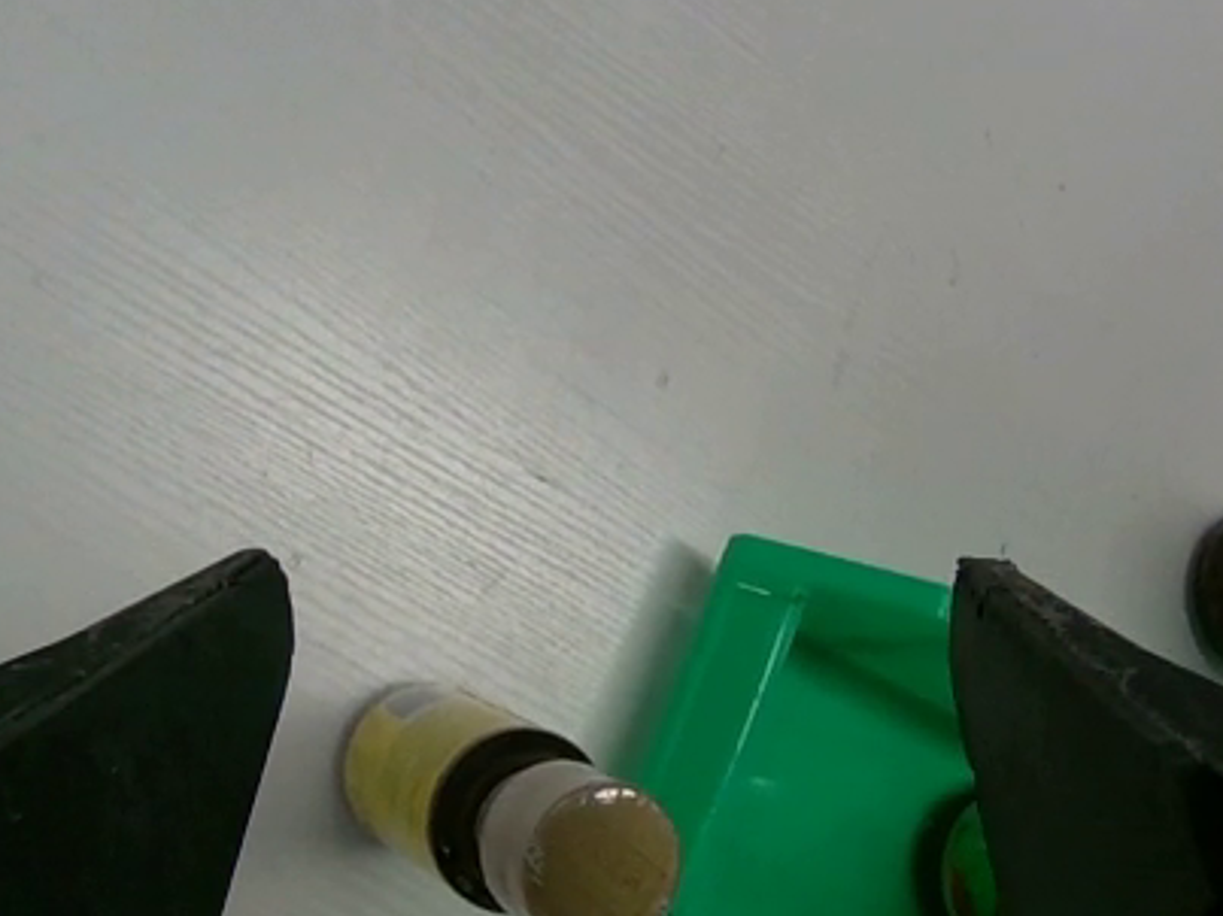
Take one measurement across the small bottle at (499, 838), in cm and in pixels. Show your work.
True size ~ 3.3 cm
Opposite edges: (470, 898), (552, 735)
Apparent size = sqrt((552 - 470)**2 + (898 - 735)**2) = 182 px
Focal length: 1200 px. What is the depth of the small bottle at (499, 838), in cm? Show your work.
Distance = focal length * true size / apparent size = 1200 * 3.3 / 182 = 21.8 cm
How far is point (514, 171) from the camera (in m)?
0.363
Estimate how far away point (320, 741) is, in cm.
32.0
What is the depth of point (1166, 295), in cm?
46.1
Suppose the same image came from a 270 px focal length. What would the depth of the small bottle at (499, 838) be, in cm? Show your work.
Distance = focal length * true size / apparent size = 270 * 3.3 / 182 = 4.9 cm
